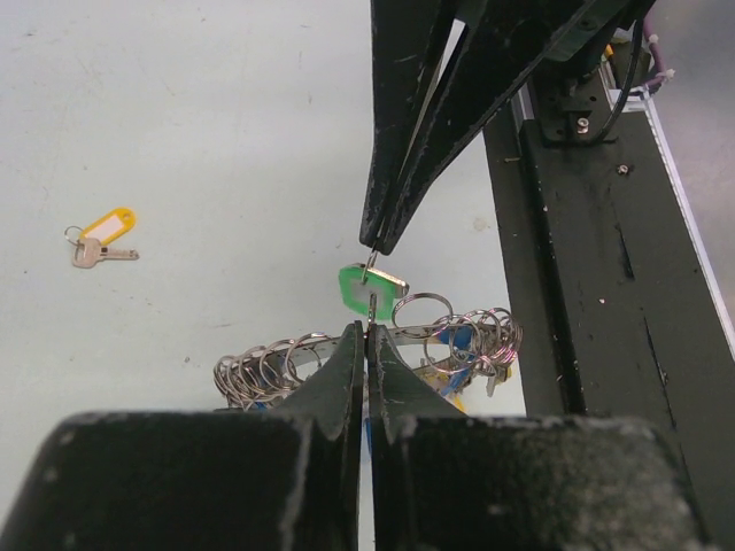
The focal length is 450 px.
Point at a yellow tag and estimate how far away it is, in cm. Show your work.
Location: (116, 223)
Endpoints: (93, 238), (132, 212)
Size in pixels = sqrt((132 - 93)^2 + (238 - 212)^2) = 47 px
True size ≈ 3.8 cm
Distance = focal length * true size / size in pixels = 450 * 3.8 / 47 = 36.4 cm
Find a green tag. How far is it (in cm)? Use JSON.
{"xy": [388, 287], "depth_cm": 16.5}
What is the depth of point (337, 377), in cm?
9.7
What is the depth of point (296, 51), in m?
0.46
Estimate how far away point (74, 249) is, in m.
0.37
